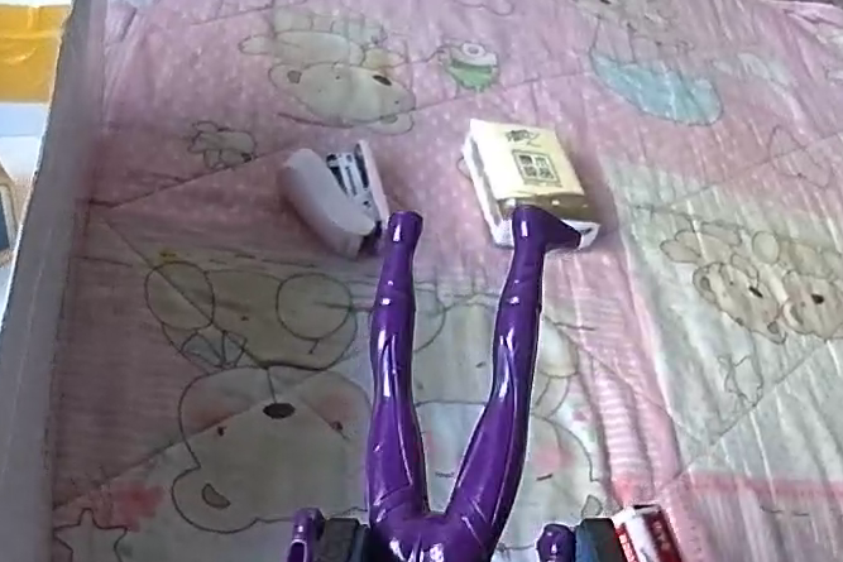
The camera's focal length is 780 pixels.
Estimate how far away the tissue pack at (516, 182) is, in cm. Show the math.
Physical size ≈ 5.8 cm
Endpoints: (472, 183), (581, 181)
Size in pixels = √((581 − 472)² + (183 − 181)²) = 109 px
Depth = focal length × physical size ÷ size in pixels = 780 × 5.8 ÷ 109 = 41.5 cm
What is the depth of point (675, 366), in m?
0.38
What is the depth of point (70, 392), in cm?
27.3
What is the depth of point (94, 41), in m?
0.27
